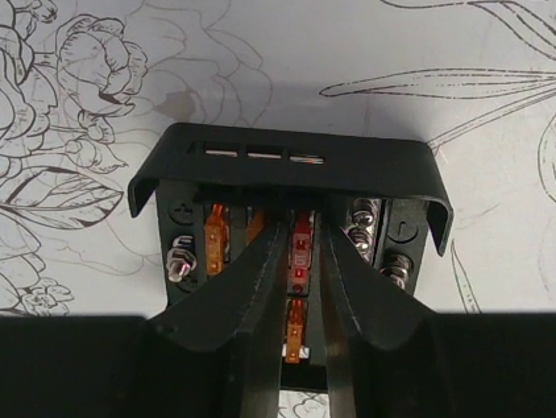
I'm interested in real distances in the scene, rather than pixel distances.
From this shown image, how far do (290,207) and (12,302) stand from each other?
141 millimetres

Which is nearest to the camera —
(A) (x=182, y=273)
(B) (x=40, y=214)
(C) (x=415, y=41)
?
(C) (x=415, y=41)

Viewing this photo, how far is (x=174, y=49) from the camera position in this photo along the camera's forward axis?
152 mm

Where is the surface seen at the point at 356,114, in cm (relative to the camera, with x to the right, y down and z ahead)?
(2.4, -2.9, 15.7)

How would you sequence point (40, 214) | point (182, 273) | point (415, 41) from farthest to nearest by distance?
point (40, 214), point (182, 273), point (415, 41)

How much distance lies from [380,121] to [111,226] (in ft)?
0.343

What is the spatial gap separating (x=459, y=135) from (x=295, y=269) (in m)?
0.066

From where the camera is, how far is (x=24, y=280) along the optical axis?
0.214 metres

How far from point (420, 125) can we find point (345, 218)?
3.8 centimetres

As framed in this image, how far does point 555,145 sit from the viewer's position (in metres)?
0.156

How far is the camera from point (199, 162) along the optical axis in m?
0.149

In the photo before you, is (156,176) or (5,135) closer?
(156,176)

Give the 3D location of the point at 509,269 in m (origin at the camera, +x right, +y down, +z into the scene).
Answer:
(0.085, 0.022, 0.187)

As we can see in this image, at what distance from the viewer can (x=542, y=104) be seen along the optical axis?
149 mm

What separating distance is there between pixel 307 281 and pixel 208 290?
72 mm

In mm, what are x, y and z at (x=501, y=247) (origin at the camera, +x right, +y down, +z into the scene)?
(80, 14, 181)

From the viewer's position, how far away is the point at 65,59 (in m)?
0.157

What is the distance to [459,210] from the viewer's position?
0.571 feet

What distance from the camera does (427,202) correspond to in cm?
15.3

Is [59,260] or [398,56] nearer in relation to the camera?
[398,56]

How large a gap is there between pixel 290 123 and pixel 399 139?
0.035 meters

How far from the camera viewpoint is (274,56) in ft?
0.490

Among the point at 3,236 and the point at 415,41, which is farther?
the point at 3,236
